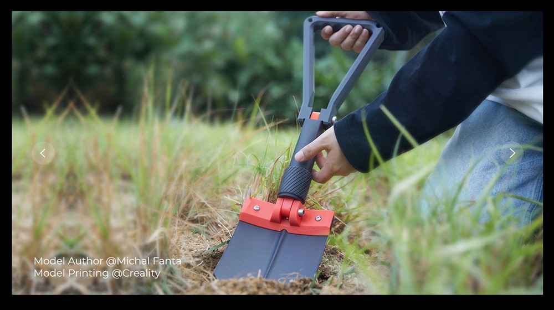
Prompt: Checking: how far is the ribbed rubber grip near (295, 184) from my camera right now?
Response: 1.133m

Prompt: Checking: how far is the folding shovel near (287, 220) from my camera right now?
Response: 1.153m

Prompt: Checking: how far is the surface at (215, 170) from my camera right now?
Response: 1.364m

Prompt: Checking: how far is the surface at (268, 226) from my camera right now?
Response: 1.148m

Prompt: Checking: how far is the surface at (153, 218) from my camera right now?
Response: 1.048m

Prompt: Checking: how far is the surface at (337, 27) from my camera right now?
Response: 1.335m

